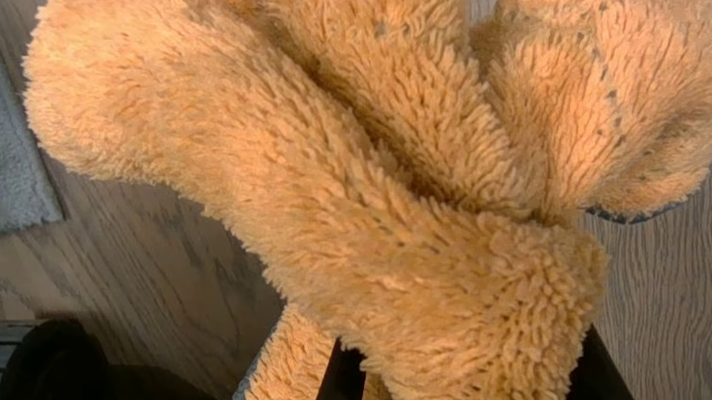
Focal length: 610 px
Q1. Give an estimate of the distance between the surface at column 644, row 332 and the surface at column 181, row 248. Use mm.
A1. Approximately 387 mm.

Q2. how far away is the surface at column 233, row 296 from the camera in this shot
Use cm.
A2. I'd say 50.8 cm.

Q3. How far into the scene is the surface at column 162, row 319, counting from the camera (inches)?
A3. Estimated at 20.7 in.

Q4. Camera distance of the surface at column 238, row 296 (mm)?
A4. It's 508 mm away.

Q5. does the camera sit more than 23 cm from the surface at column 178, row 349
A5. yes

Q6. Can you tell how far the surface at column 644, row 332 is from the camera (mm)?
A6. About 490 mm.

